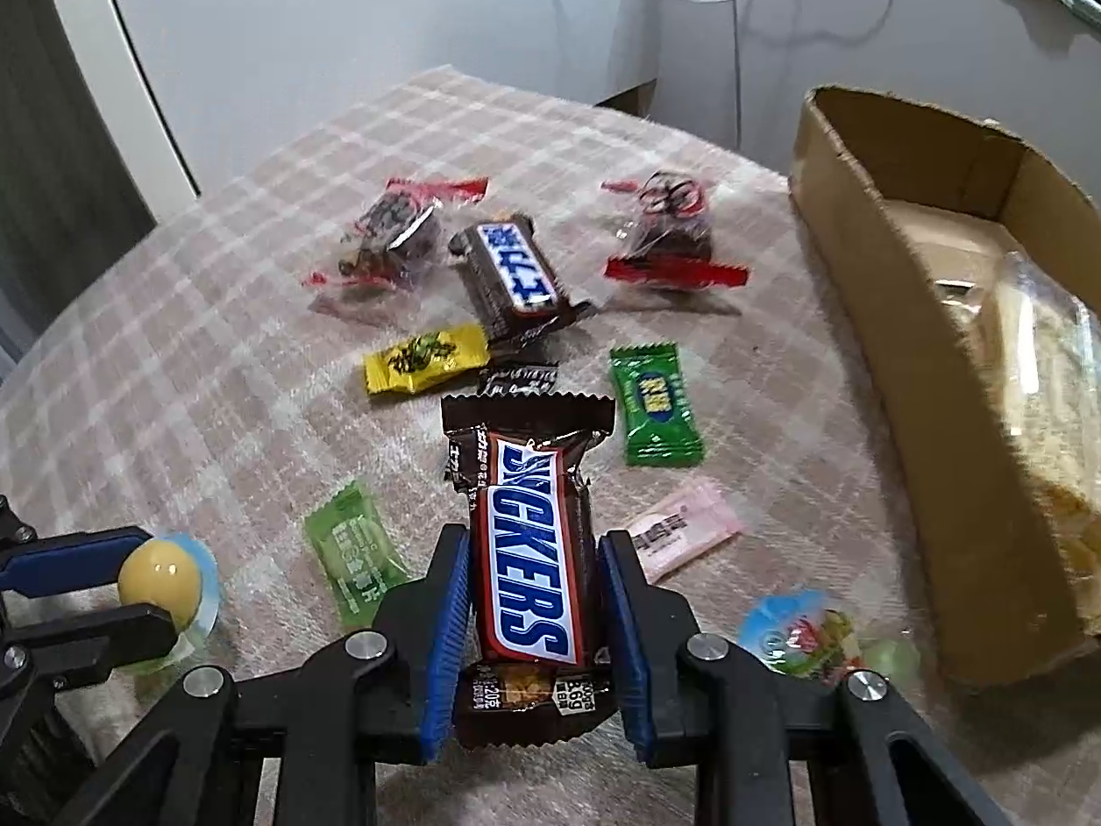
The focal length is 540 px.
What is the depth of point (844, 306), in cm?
19.5
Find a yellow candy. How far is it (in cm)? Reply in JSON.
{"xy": [426, 359], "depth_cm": 19.0}
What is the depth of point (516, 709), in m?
0.095
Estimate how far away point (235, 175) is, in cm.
35.2
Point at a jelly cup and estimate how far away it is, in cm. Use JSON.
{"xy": [163, 566], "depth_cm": 12.0}
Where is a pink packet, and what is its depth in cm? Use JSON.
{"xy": [685, 524], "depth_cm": 14.6}
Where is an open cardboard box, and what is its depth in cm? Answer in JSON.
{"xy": [877, 266], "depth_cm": 15.1}
